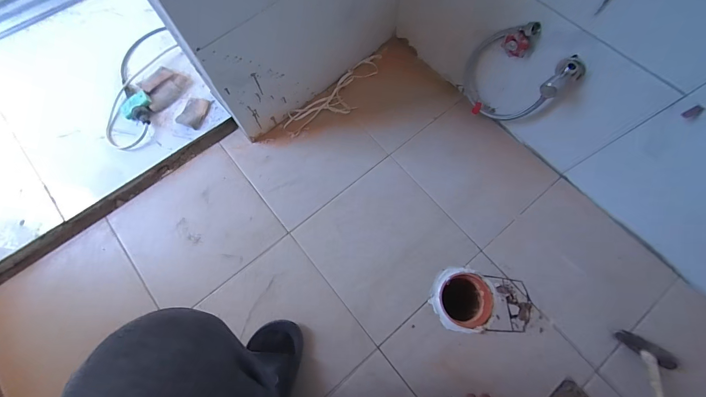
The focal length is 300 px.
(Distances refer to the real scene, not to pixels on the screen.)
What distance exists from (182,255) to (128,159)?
27.1 centimetres

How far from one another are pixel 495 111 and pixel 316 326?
66.0cm

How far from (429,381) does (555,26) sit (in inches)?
27.42

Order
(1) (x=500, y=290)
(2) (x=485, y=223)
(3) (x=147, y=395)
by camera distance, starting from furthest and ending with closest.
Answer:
(2) (x=485, y=223) → (1) (x=500, y=290) → (3) (x=147, y=395)

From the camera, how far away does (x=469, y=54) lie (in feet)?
2.308

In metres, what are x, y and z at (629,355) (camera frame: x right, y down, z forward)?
(0.519, 0.295, 0.563)

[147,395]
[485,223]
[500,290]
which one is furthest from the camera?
[485,223]

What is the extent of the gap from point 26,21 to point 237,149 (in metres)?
0.781

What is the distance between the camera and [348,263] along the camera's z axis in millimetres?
637

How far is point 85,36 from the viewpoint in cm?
91.6

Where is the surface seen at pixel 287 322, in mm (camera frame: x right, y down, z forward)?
(-126, 240, 580)

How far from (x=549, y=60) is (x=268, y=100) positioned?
57.9 centimetres

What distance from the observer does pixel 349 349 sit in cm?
58.7

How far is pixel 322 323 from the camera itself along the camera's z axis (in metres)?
0.602

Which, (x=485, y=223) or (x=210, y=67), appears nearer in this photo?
(x=210, y=67)

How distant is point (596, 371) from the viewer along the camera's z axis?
1.897ft

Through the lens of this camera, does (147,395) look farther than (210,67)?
No

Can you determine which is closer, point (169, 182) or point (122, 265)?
point (122, 265)

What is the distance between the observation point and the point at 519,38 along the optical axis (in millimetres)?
570

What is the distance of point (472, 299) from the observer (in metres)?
0.693

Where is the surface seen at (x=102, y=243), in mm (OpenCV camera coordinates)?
(-559, 100, 667)

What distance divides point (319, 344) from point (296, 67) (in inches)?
23.07

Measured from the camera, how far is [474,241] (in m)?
0.668
